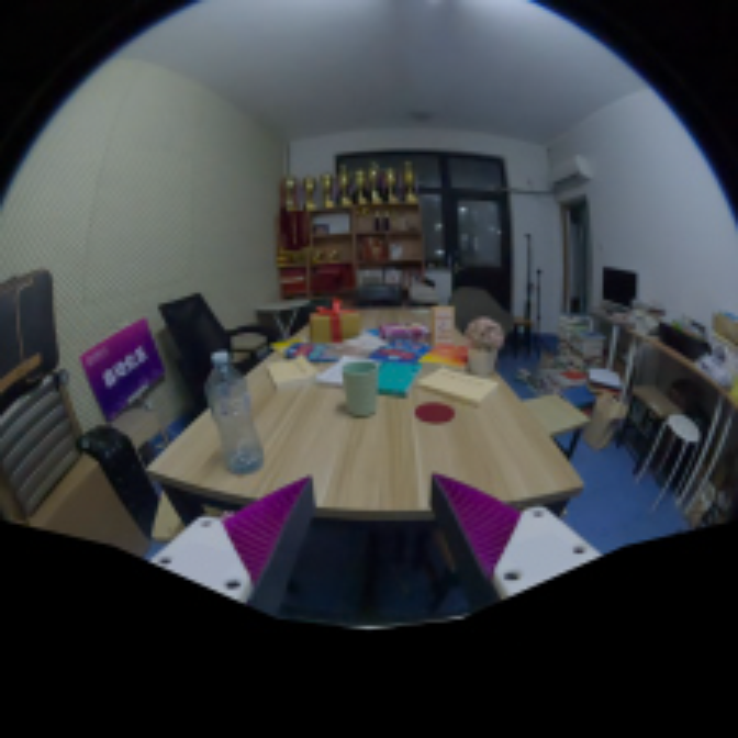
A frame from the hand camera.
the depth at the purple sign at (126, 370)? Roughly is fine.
122 centimetres.
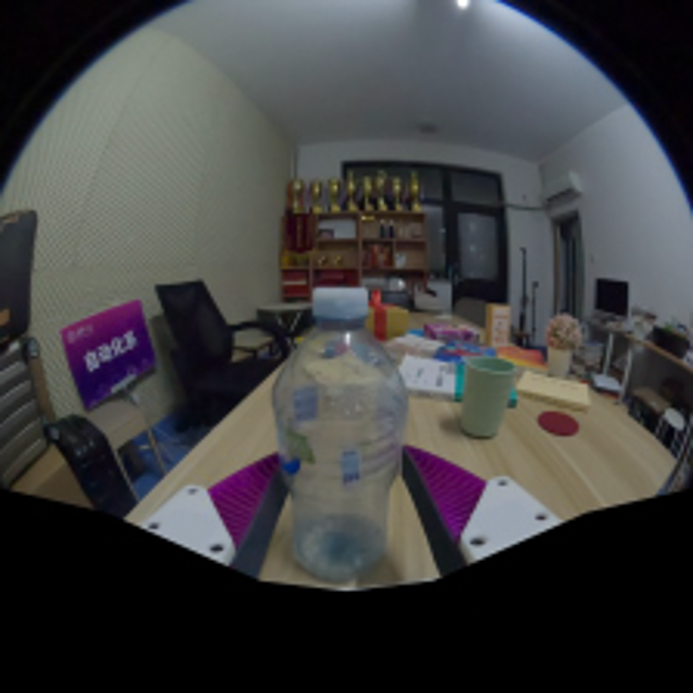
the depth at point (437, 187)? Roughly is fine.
317 centimetres.
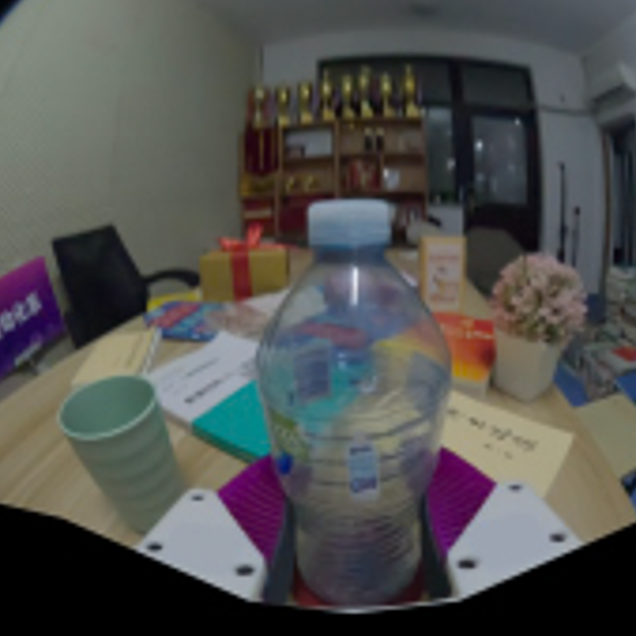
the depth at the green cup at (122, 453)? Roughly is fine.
16 centimetres.
